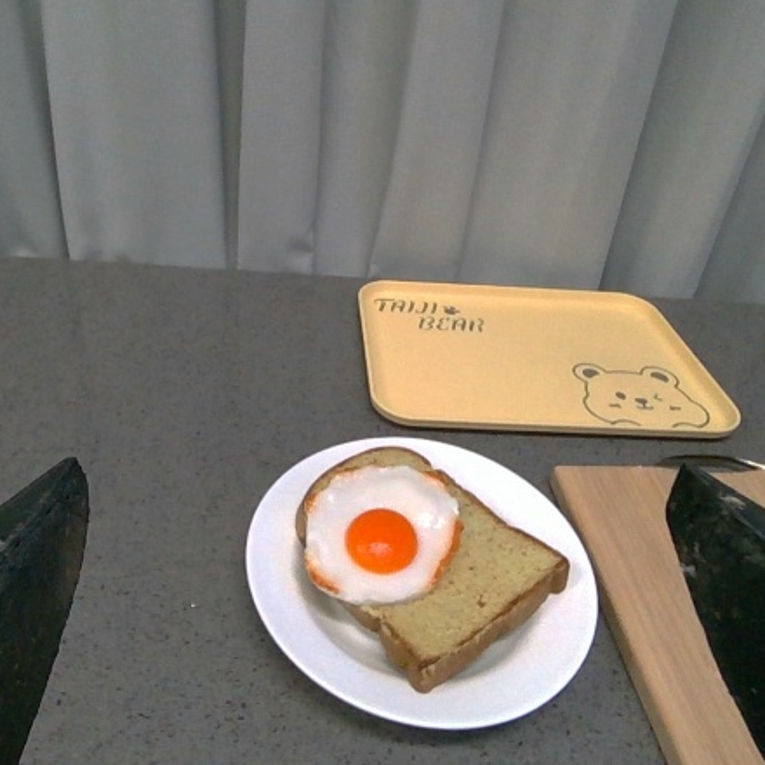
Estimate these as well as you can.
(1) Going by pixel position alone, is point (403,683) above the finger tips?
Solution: no
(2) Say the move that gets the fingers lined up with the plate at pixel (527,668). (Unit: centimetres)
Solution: right: 10.5 cm, down: 24.8 cm
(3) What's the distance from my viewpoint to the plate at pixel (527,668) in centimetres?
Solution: 35.6 cm
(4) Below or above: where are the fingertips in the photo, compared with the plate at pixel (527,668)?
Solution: above
